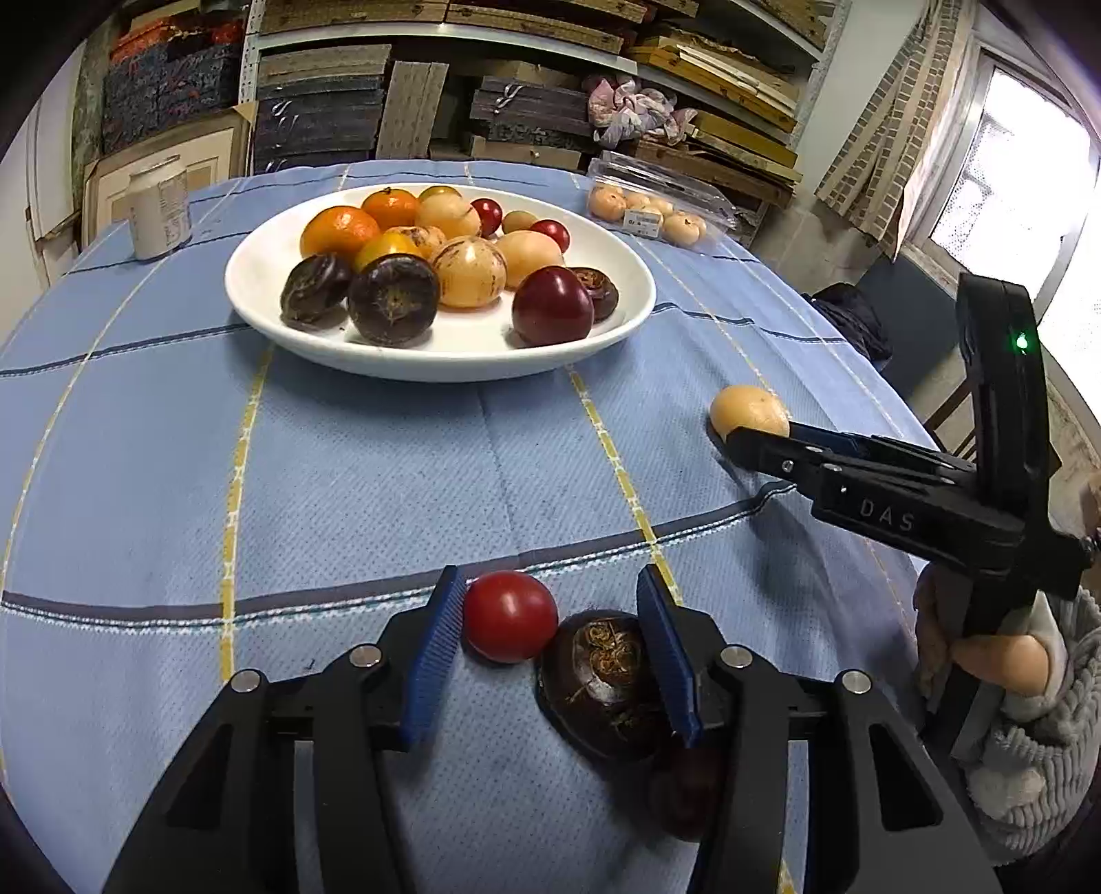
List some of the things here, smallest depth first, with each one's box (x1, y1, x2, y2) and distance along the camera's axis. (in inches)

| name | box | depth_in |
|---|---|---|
| red cherry tomato | [464, 571, 558, 664] | 4.3 |
| white plate | [225, 184, 656, 382] | 7.8 |
| red cherry tomato | [528, 219, 570, 253] | 10.4 |
| red cherry tomato | [471, 198, 503, 237] | 10.8 |
| clear plastic fruit container | [586, 151, 747, 254] | 16.0 |

